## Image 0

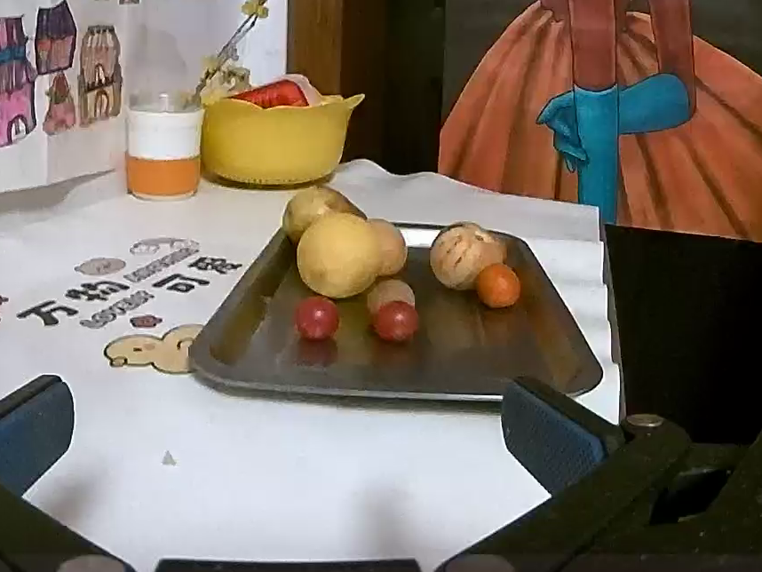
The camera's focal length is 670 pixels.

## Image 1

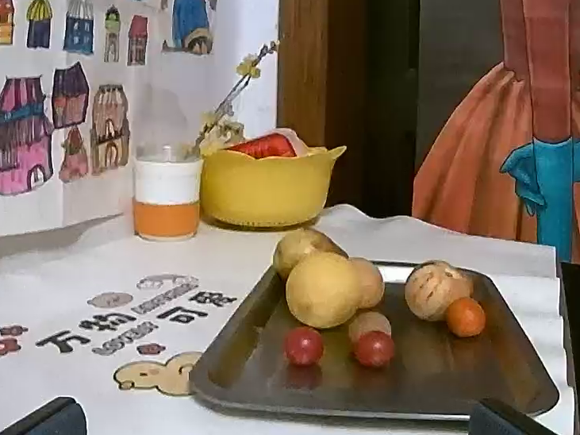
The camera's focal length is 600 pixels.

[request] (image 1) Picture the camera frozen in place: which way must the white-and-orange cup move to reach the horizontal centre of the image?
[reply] right
